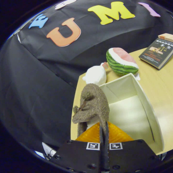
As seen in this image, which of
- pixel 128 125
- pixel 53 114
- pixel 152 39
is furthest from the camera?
pixel 53 114

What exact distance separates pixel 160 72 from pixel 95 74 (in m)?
0.384

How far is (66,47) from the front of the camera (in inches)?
25.01

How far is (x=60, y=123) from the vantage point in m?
0.785

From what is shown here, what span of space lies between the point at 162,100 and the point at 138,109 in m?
0.124

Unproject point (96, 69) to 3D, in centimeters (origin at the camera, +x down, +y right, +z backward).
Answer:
(-11.4, 5.8, -44.3)

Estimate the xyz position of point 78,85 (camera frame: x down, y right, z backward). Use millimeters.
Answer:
(-14, -75, -732)

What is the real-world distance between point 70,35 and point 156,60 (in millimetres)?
710

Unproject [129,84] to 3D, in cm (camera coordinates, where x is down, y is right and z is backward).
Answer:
(-0.8, 14.9, -24.3)

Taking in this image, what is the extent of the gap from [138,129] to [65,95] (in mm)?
854

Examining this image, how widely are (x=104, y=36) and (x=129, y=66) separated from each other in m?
0.430

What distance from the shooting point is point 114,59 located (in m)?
0.369

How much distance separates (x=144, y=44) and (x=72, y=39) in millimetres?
681

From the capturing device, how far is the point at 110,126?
11.1cm

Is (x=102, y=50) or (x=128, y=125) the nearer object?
(x=128, y=125)

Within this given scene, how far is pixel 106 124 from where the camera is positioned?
0.375ft

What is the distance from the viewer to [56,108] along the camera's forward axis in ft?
2.662

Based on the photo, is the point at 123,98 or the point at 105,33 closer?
the point at 123,98

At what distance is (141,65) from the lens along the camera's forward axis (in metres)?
0.397

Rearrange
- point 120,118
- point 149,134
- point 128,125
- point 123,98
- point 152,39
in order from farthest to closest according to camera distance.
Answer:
1. point 152,39
2. point 123,98
3. point 120,118
4. point 128,125
5. point 149,134

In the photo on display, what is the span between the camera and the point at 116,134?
0.274ft

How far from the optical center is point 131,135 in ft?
0.656
